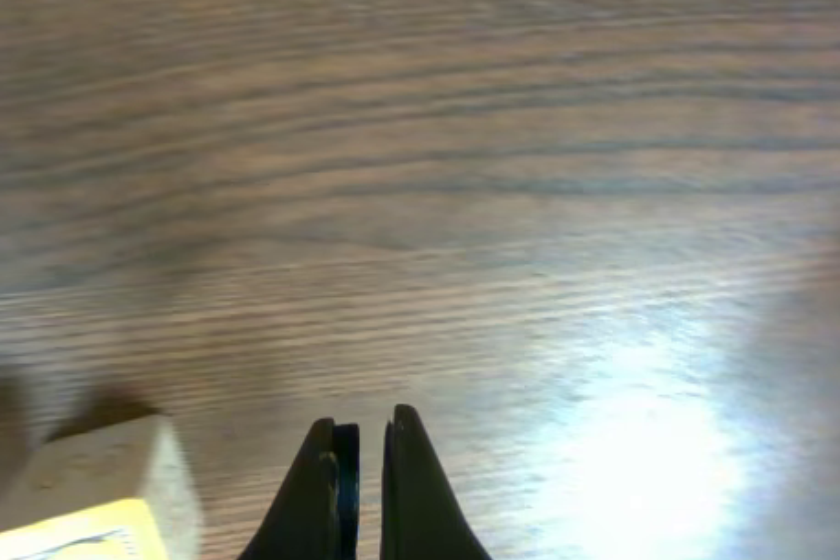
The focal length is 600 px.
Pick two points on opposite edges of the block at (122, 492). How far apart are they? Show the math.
Physical span: about 3.7 cm
Edges: (10, 492), (193, 492)
Apparent span = 193 - 10 = 183 px
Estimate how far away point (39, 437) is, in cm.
13.0
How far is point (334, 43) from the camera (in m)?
0.121
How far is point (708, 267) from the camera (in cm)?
14.3
